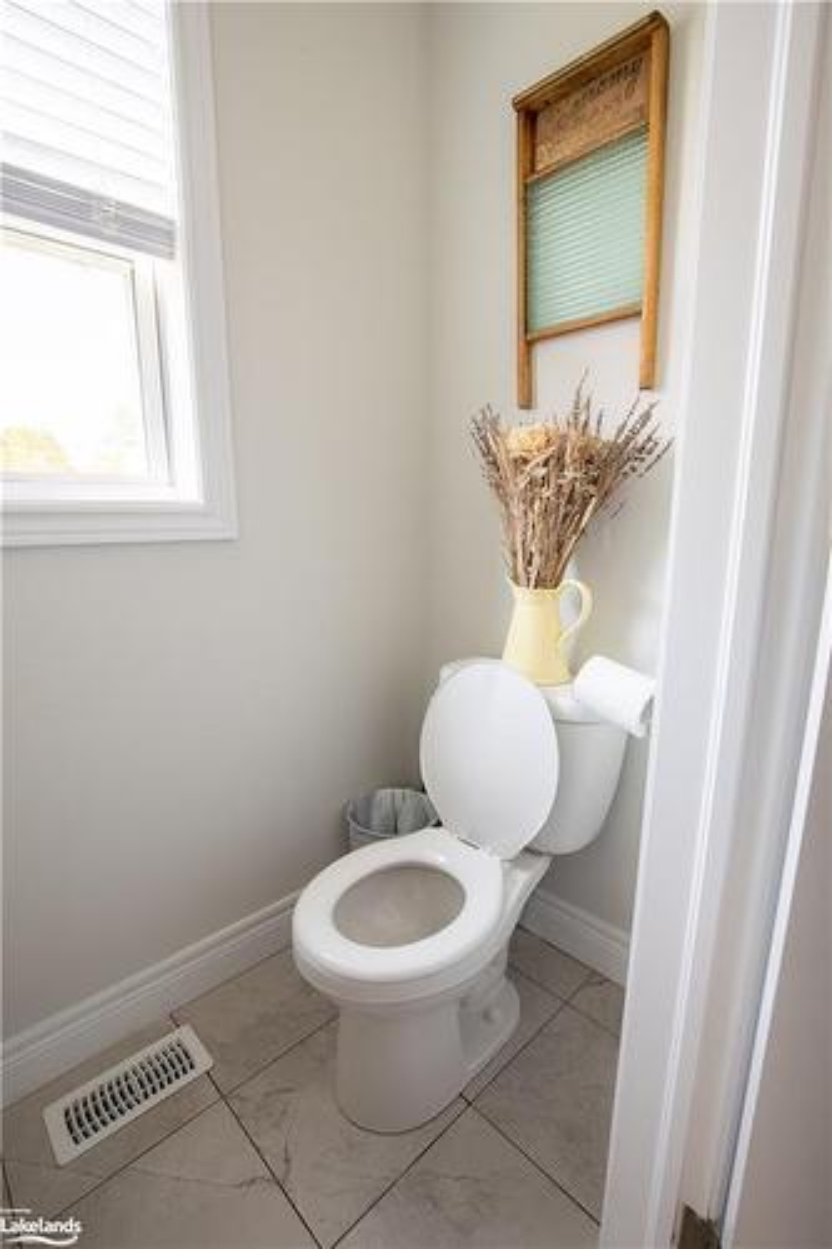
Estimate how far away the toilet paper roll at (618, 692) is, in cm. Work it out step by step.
Edge pixels: (575, 675), (651, 712)
Real size ≈ 15.3 cm
Size in pixels = √((651 - 575)² + (712 - 675)²) = 85 px
Focal length ≈ 550 px
Distance from the camera = focal length × real size / size in pixels = 550 × 15.3 / 85 = 99.0 cm
